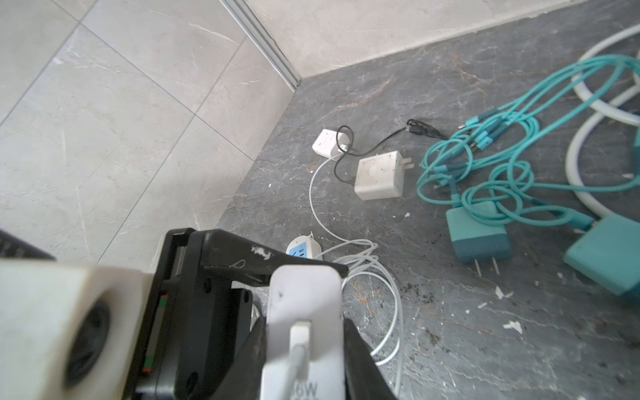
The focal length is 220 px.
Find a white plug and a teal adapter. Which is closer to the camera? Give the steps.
White plug: pixel (381, 170), depth ≈ 29.8 cm
Teal adapter: pixel (478, 240), depth ≈ 19.8 cm
Depths: 19.8 < 29.8
Closer to the camera: teal adapter
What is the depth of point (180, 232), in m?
0.131
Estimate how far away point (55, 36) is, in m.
0.437
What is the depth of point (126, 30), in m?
0.496
